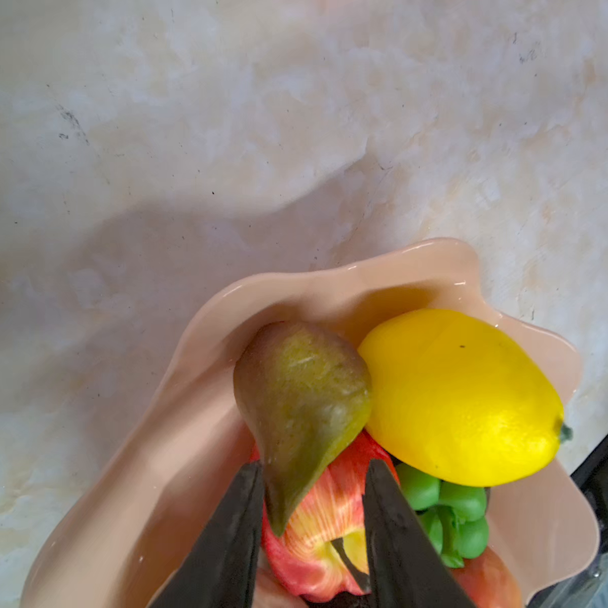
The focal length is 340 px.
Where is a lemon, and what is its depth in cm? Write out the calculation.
Location: (468, 412)
Opposite edges: (426, 472), (489, 325)
Size in the image = √((489 − 426)² + (472 − 325)²) = 160 px
Physical size ≈ 5.8 cm
Distance = focal length × physical size ÷ size in the image = 340 × 5.8 ÷ 160 = 12.3 cm
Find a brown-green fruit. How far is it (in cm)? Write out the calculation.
Location: (302, 395)
Opposite edges: (234, 378), (336, 456)
Size in the image = √((336 − 234)² + (456 − 378)²) = 128 px
Physical size ≈ 4.5 cm
Distance = focal length × physical size ÷ size in the image = 340 × 4.5 ÷ 128 = 12.0 cm
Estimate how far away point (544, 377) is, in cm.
12.4
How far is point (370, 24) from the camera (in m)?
0.20
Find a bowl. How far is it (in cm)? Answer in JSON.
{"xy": [127, 533], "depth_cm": 12.4}
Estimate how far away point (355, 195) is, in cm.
20.3
